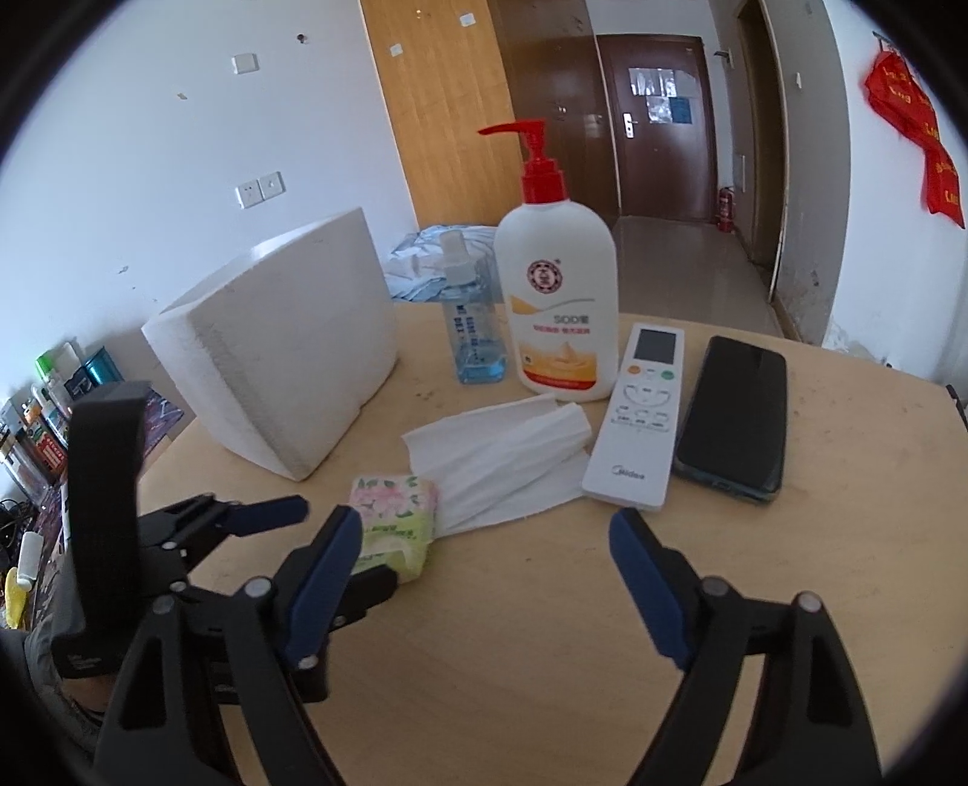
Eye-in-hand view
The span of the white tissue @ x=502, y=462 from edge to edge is 10 cm.
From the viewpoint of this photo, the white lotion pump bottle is 20 cm away.
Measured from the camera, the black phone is 20 cm away.
